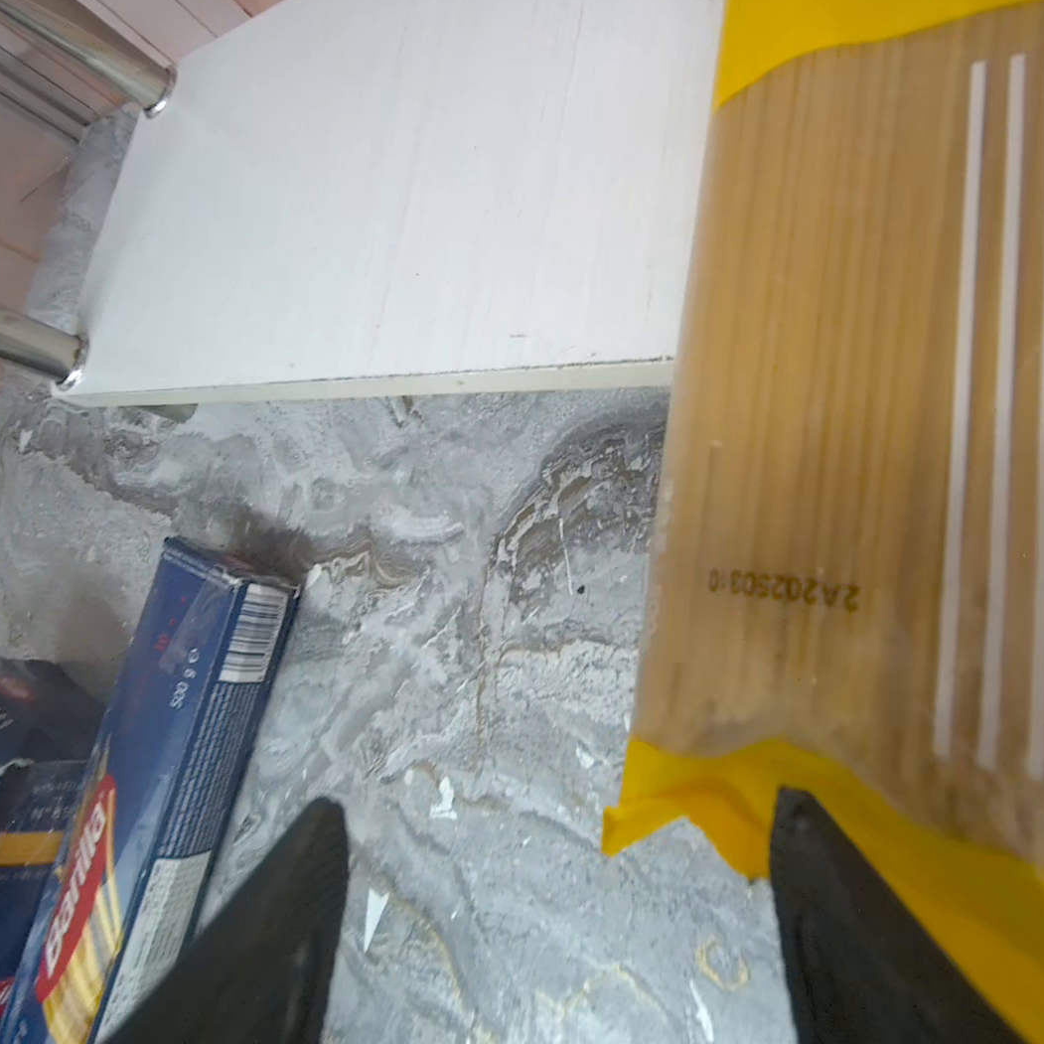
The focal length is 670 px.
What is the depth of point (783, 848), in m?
0.09
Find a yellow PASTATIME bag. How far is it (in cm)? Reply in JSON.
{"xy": [896, 619], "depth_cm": 10.0}
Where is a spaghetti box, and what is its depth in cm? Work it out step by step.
Pixel: (201, 660)
Edge pixels: (80, 797), (218, 844)
Apparent size = √((218 − 80)² + (844 − 797)²) = 146 px
Actual size ≈ 6.3 cm
Depth = focal length × actual size ÷ apparent size = 670 × 6.3 ÷ 146 = 28.9 cm
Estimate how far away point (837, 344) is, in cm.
11.5
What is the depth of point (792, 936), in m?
0.09
